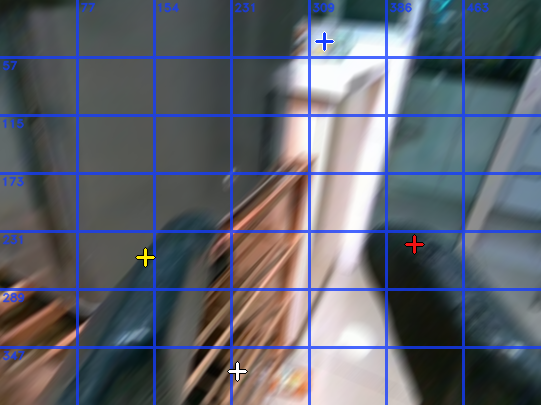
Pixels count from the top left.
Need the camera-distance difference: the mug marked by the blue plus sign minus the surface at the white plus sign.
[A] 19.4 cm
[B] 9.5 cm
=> A
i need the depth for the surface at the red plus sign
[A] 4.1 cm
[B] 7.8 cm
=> B
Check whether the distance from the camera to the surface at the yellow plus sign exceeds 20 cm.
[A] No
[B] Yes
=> A
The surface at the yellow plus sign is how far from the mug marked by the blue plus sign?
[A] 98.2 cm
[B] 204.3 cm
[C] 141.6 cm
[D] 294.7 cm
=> A
